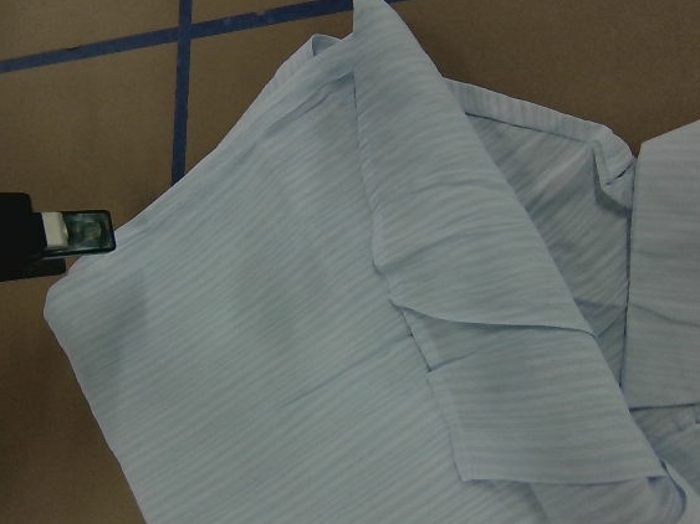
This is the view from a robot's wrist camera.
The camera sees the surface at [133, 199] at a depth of 0.364 meters.
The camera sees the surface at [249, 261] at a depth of 0.330 meters.
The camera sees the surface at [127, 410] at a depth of 0.347 meters.
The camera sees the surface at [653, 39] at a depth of 0.272 meters.
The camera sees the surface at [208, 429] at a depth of 0.327 meters.
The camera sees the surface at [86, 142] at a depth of 0.381 meters.
